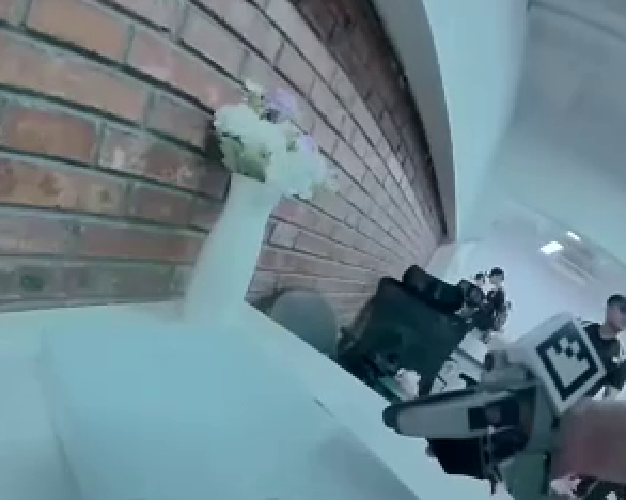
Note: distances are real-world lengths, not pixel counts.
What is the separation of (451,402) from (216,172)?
0.447 metres

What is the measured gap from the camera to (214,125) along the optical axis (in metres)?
0.439

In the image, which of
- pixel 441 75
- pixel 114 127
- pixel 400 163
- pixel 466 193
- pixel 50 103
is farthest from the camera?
pixel 466 193

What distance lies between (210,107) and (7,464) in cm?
49.1

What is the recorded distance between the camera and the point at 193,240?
1.704 feet

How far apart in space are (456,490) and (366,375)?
1118 mm

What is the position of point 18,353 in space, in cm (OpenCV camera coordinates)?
(-28.8, 8.9, 22.0)

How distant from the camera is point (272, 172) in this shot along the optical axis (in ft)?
1.394

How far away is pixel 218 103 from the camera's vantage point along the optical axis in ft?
1.534

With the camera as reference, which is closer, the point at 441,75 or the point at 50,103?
the point at 50,103

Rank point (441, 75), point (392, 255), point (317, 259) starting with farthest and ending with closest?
point (392, 255) → point (317, 259) → point (441, 75)

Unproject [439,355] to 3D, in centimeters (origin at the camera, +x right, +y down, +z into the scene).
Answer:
(65.1, 49.5, 160.3)

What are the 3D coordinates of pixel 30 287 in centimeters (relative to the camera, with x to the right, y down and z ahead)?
(-33.2, 2.6, 29.2)

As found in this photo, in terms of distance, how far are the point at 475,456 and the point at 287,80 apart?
0.608m

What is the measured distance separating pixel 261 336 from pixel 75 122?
43.9cm

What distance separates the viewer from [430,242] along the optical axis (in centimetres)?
281.8

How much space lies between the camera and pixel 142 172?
1.287ft

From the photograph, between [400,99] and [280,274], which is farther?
[400,99]

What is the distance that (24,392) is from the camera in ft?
0.608

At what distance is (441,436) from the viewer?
25.3cm

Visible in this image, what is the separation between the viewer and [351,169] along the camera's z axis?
0.943 meters

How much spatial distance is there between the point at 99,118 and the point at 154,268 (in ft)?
0.779

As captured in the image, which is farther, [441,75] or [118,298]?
[441,75]
